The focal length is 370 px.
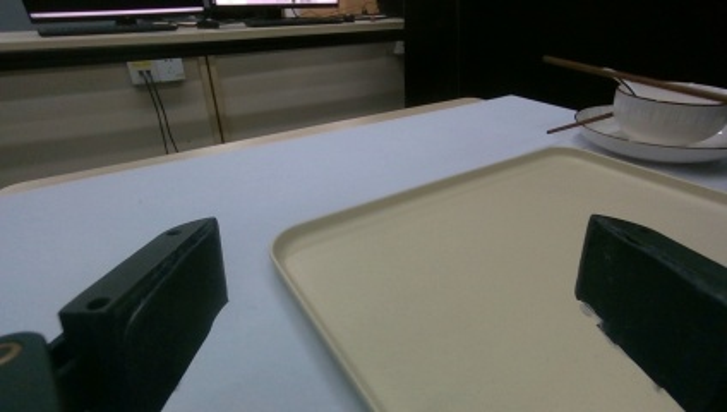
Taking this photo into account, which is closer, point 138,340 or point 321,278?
point 138,340

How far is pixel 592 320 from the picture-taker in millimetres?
217

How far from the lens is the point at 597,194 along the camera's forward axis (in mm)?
352

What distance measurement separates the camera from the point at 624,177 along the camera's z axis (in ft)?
1.262

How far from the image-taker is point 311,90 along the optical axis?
160.2cm

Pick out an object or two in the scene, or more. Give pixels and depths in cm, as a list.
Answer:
- tray [480, 284]: 24.5 cm
- bowl [669, 112]: 38.7 cm

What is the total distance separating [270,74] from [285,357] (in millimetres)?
1465

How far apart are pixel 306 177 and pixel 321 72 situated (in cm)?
131.9

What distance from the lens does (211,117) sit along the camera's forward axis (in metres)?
1.442

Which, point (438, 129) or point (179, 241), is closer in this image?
point (179, 241)

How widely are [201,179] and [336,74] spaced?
1355 mm

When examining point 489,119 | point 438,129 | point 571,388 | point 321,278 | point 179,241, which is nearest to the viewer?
point 179,241

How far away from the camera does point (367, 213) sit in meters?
0.321

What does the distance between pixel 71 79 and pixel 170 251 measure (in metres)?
1.486

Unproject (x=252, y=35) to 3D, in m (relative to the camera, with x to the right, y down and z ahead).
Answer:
(-0.384, -0.601, 1.305)

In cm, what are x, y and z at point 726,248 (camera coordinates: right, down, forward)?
(27.4, 3.2, 27.7)

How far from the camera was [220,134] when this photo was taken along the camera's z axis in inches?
58.49

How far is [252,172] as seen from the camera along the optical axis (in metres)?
0.407
